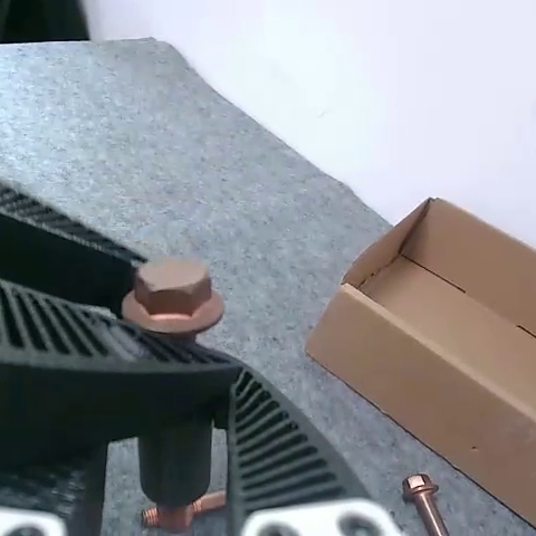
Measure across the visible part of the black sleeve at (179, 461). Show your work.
Actual size ≈ 1.9 cm
Opposite edges: (140, 461), (210, 461)
Apparent size = 210 - 140 = 70 px
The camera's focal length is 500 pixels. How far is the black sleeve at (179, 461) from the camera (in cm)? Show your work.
Distance = focal length × actual size / apparent size = 500 × 1.9 / 70 = 13.6 cm
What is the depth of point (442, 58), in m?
0.432
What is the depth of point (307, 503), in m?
0.079
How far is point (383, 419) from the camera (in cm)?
33.3
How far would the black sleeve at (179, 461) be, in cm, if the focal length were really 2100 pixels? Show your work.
Distance = focal length × actual size / apparent size = 2100 × 1.9 / 70 = 57.0 cm
